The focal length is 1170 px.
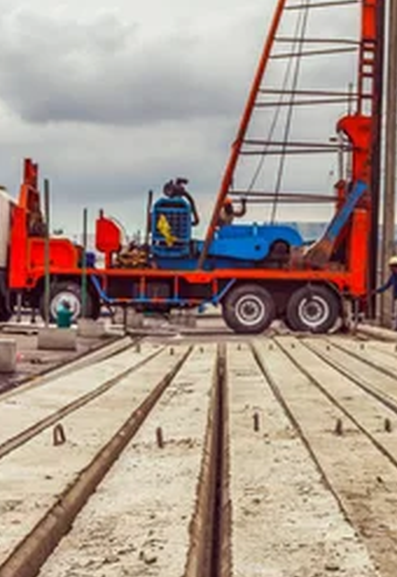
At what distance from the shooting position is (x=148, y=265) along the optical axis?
61.3 feet

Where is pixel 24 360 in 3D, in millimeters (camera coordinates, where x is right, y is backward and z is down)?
(-1566, -10899, 646)

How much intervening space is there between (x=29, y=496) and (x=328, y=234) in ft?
52.4

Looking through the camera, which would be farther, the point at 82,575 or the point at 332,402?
the point at 332,402

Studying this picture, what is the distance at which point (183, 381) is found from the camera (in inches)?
241

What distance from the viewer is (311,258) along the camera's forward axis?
18513 mm

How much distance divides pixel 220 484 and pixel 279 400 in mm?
1524

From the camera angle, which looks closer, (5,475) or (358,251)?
(5,475)

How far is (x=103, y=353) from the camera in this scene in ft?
30.1

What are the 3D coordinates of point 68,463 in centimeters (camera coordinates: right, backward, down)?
(-35, -326, 47)

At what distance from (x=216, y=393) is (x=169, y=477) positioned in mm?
2630

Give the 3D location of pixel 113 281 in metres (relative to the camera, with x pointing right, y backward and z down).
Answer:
(-1.33, -18.63, -0.12)

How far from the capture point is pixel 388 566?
7.05ft

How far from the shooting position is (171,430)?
4.11 m

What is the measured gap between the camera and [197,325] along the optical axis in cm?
2175

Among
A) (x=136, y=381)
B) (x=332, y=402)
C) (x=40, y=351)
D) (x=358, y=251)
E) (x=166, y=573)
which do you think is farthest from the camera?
(x=358, y=251)

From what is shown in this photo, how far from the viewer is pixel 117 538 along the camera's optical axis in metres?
2.45

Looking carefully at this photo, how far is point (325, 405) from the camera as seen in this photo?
493cm

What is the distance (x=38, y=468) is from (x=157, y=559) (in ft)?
3.20

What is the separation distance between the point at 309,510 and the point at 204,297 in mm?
15781

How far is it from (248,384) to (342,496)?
9.97 feet

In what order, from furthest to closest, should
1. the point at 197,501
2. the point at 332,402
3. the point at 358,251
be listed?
the point at 358,251, the point at 332,402, the point at 197,501

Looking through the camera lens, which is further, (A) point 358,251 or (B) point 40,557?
(A) point 358,251
